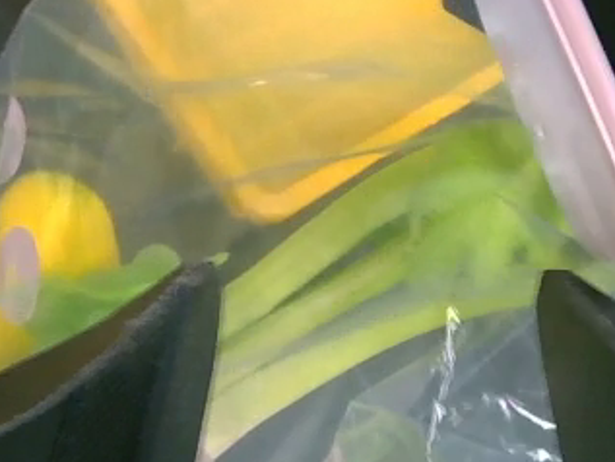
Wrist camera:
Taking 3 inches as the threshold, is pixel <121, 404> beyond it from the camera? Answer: Yes.
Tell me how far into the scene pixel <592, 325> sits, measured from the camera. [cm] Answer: It's about 10.9 centimeters away.
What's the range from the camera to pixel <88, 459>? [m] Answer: About 0.088 meters from the camera.
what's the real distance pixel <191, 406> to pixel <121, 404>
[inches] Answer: The distance is about 1.3 inches.
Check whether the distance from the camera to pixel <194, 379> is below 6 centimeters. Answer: No.
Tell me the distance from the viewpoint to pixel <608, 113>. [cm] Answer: 10.7 centimeters, roughly.
